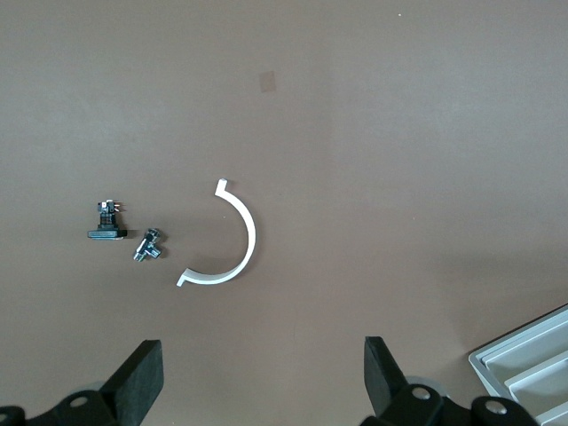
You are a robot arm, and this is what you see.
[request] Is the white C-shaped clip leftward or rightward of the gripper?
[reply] left
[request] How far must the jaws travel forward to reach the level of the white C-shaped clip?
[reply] 0.407 metres
